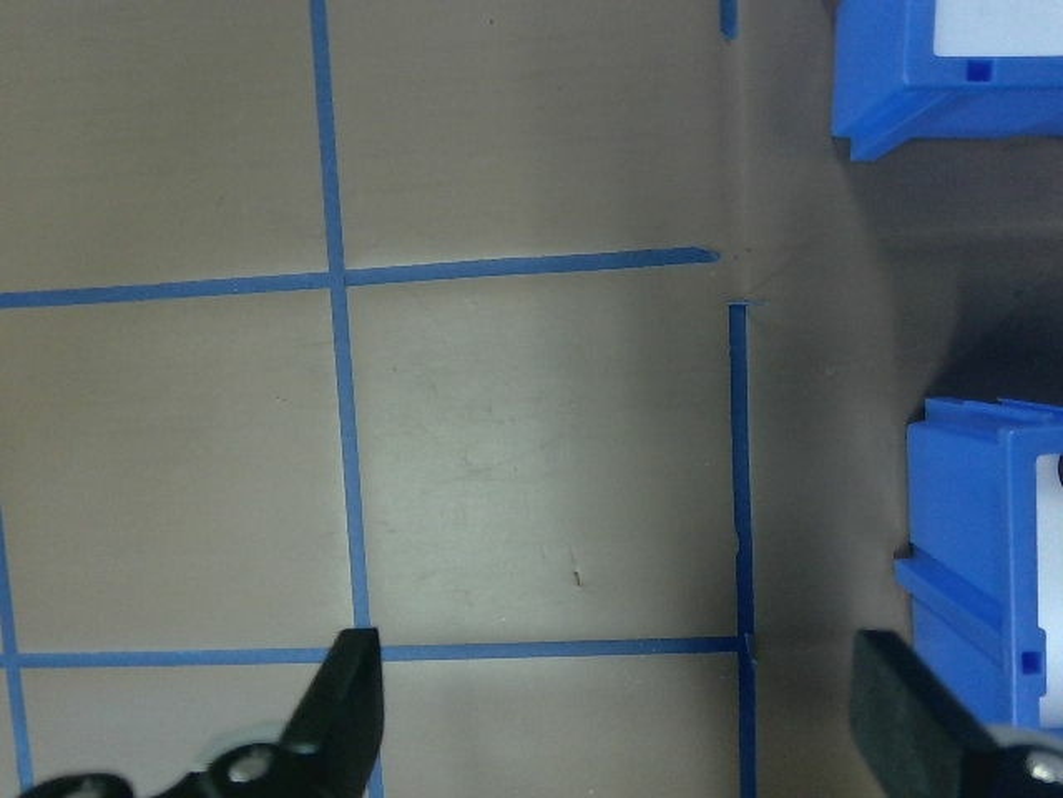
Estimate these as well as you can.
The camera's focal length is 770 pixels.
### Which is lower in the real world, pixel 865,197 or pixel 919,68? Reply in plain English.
It's pixel 865,197.

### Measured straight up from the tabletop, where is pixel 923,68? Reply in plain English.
It's 12.3 centimetres up.

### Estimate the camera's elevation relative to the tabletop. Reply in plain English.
It's 46.4 centimetres up.

